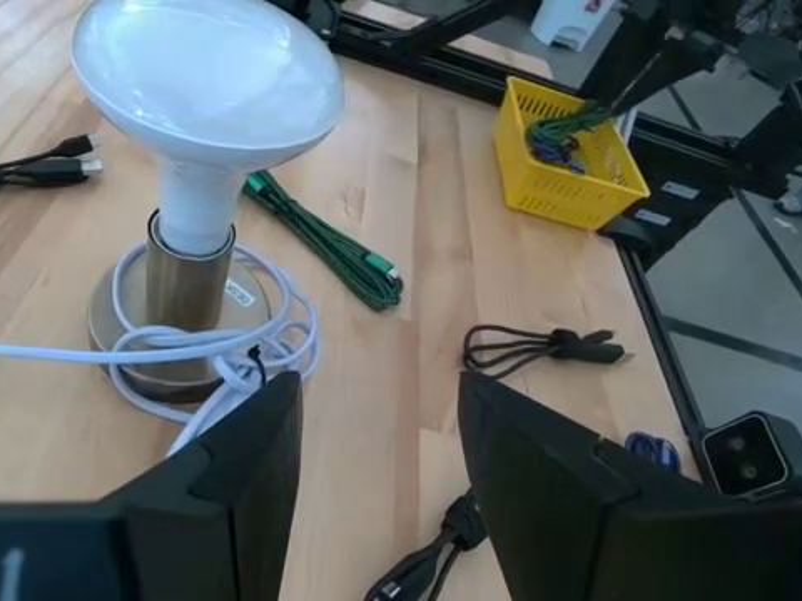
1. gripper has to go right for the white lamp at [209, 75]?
No
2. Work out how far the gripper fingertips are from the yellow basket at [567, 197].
41.1 cm
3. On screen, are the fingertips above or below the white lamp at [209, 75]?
Below
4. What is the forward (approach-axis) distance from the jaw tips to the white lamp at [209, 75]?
9.6 cm
